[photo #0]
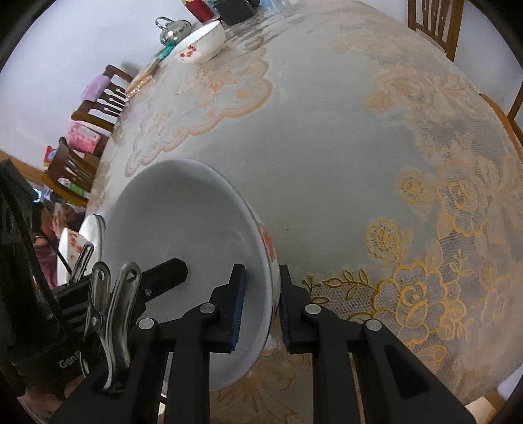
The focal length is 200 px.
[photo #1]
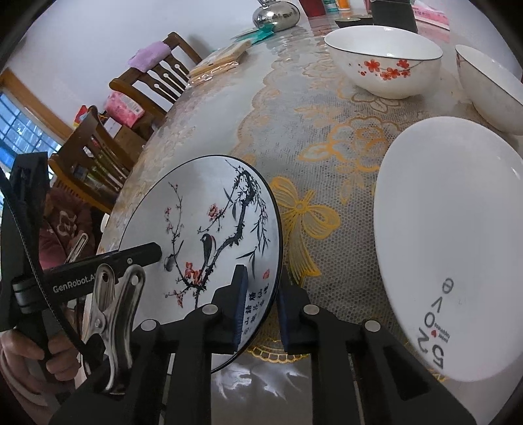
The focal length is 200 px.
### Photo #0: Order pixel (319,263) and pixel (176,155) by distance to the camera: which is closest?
Pixel (319,263)

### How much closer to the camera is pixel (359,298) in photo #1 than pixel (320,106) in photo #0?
6.3 cm

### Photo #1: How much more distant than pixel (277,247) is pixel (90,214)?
78.0 cm

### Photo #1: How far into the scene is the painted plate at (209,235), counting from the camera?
16.1 cm

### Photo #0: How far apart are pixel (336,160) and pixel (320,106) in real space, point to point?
6.4 cm

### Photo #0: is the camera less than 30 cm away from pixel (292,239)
Yes

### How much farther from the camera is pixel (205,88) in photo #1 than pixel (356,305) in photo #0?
23.8 cm

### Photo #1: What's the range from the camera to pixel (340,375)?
4.4 cm

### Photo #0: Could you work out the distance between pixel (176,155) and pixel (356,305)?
25.8 cm

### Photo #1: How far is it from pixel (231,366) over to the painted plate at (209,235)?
10.5 cm

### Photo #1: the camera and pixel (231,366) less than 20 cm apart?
Yes

